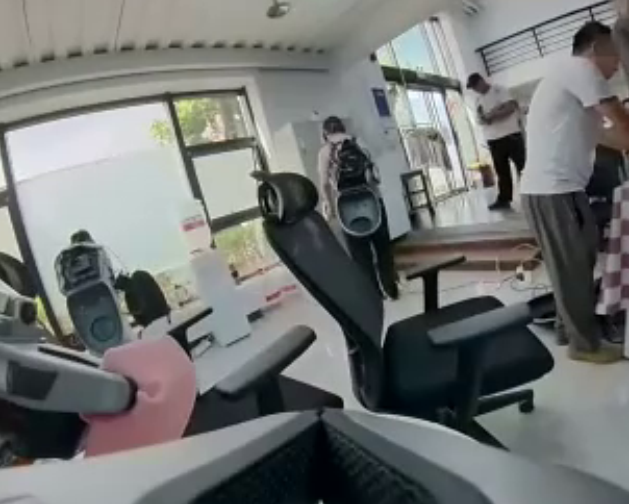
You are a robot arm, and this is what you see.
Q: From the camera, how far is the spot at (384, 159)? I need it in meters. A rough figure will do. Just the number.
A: 4.37
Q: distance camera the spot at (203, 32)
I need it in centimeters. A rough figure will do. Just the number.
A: 274
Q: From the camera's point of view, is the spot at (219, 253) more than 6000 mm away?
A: No.
